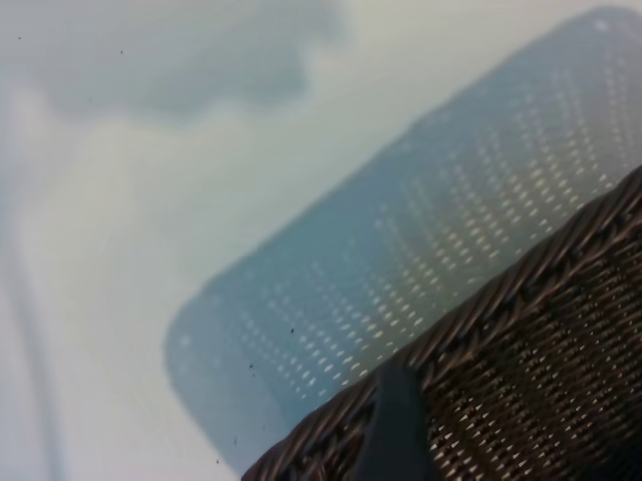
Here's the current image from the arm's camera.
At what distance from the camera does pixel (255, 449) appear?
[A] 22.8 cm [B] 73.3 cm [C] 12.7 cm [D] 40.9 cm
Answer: [A] 22.8 cm
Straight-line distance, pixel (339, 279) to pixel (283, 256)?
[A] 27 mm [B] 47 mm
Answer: [A] 27 mm
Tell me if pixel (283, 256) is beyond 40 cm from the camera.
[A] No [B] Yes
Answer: [A] No
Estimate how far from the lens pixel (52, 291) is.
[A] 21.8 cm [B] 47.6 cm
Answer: [A] 21.8 cm
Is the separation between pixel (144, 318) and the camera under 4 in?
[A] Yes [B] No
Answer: [B] No
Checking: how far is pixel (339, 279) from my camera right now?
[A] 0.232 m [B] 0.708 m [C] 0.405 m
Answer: [A] 0.232 m
